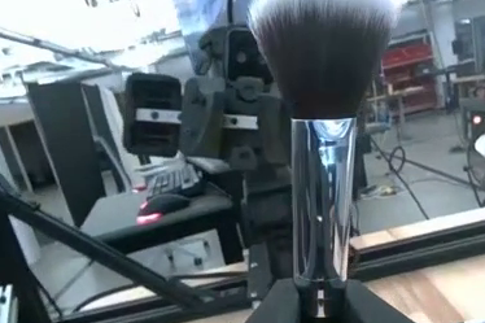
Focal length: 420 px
What's the biggest dimension of the silver ferrule seen at (322, 136)? (in centimetres) Answer: 4 centimetres.
Depth reading at the silver ferrule seen at (322, 136)? (in centimetres) Answer: 9 centimetres.
How about the silver ferrule seen at (322, 136), does it exceed 3 centimetres across? Answer: No.
